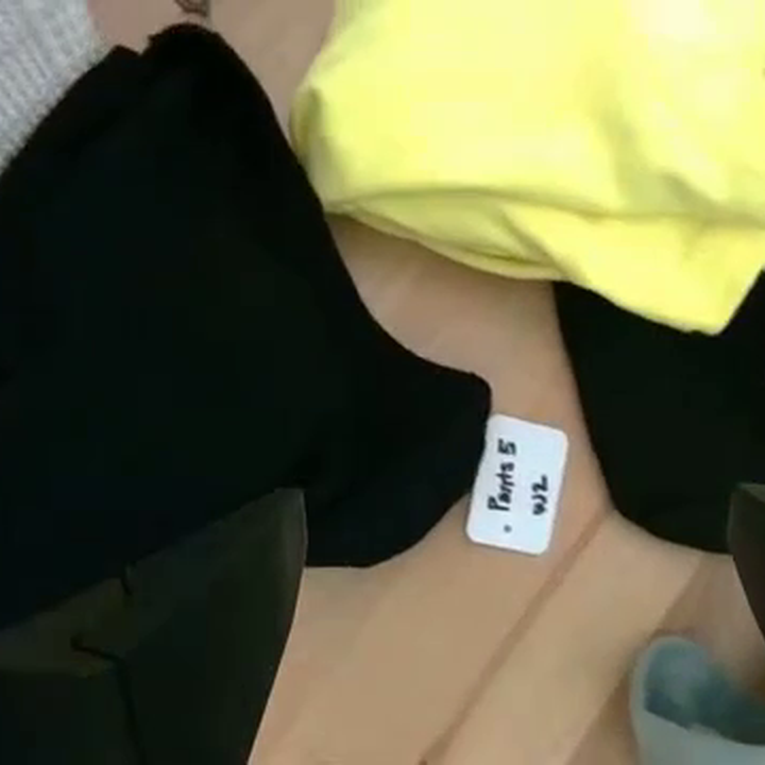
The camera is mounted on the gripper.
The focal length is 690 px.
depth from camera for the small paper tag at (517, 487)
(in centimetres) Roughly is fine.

About 28 centimetres.

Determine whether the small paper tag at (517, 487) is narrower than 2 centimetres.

no

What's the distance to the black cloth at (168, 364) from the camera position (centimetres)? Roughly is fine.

It's about 22 centimetres away.

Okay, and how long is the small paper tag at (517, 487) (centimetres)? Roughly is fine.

Around 5 centimetres long.

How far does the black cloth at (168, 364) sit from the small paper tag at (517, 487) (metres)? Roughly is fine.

Best guess: 0.14 metres.

